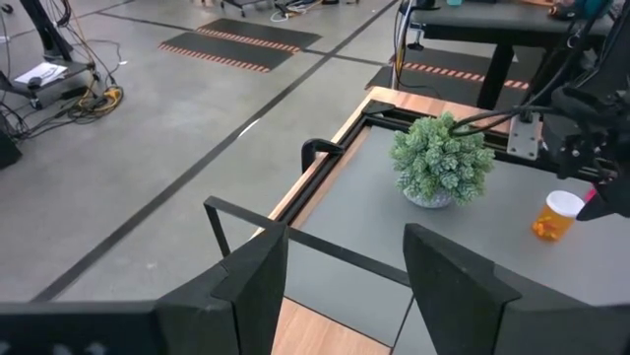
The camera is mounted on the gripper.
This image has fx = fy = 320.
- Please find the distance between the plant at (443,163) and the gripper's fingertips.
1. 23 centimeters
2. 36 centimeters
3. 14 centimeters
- 2
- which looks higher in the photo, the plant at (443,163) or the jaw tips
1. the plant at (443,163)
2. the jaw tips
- 1
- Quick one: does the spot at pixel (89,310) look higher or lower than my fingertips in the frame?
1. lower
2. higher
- 1
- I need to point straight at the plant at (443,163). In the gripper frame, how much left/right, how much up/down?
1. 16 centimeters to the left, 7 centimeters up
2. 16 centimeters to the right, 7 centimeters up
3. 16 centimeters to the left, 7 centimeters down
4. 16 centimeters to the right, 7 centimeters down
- 4
